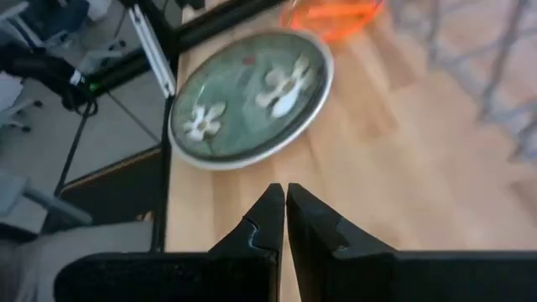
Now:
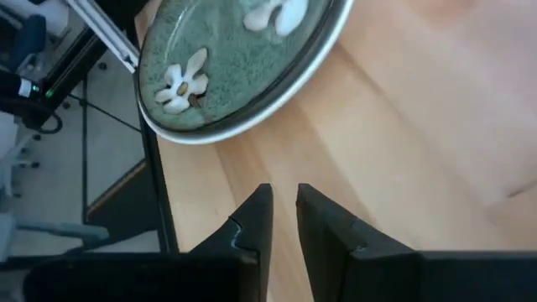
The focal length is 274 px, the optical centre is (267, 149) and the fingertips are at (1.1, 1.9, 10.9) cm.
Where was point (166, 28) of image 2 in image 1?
[203, 79]
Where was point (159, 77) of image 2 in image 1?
[188, 112]
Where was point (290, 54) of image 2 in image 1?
[276, 130]
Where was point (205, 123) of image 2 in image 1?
[211, 156]
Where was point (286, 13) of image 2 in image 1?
[280, 105]
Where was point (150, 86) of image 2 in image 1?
[180, 117]
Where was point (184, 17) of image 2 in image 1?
[217, 76]
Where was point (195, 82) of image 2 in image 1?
[211, 124]
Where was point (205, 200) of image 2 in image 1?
[195, 208]
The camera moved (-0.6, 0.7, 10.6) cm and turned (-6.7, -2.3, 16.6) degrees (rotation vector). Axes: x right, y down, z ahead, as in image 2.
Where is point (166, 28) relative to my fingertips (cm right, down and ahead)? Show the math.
Match in image 1: (203, 79)
Lens distortion: small
Corrected for the turn = (203, 79) rotated by (6.7, 2.3, -16.6) degrees = (190, 66)
Parallax in y = 66 - 28 = 38 px
Pixels from centre = 66 - 149 = -83 px
Depth = (focal length * move down - pixels from centre * move ahead) / parallax = (274 * 0.7 - (-83) * 10.6) / 38 = (191.8 - (-879.8)) / 38 = 1071.6 / 38 = 28.2 cm
Right of the camera = (x - centre x) * depth / focal length = (166 - 267) * 28.2 / 274 = -10.4 cm
Down from the camera = (y - centre y) * depth / focal length = (28 - 149) * 28.2 / 274 = -12.5 cm
From the fingertips = (right, down, depth) - fingertips = (-10.4, -12.5, 28.2) - (1.1, 1.9, 10.9) = (-11.5, -14.4, 17.3) cm
Between the fingers? no
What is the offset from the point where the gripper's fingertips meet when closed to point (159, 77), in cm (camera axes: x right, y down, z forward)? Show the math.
Match in image 1: (188, 112)
Lens distortion: small
Corrected for the turn = (188, 112) rotated by (6.7, 2.3, -16.6) degrees = (186, 103)
Parallax in x = 186 - 159 = 27 px
Pixels from centre = 186 - 267 = -81 px
Depth = (focal length * move right - pixels from centre * move ahead) / parallax = (274 * (-0.6) - (-81) * 10.6) / 27 = (-164.4 - (-858.6)) / 27 = 694.2 / 27 = 25.7 cm
Right of the camera = (x - centre x) * depth / focal length = (159 - 267) * 25.7 / 274 = -10.1 cm
Down from the camera = (y - centre y) * depth / focal length = (77 - 149) * 25.7 / 274 = -6.8 cm
From the fingertips = (right, down, depth) - fingertips = (-10.1, -6.8, 25.7) - (1.1, 1.9, 10.9) = (-11.2, -8.7, 14.8) cm
Between the fingers? no
